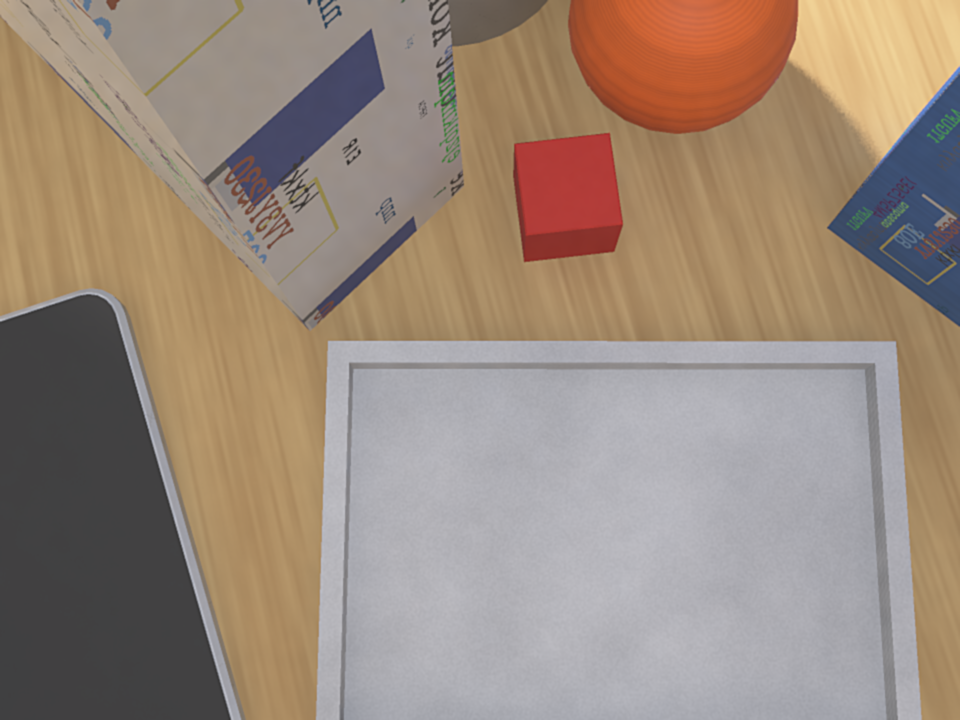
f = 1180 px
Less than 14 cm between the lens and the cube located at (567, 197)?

no

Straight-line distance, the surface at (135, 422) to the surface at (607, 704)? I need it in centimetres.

14 cm or so.

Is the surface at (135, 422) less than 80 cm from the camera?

yes

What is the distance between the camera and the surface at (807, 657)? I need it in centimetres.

About 31 cm from the camera.

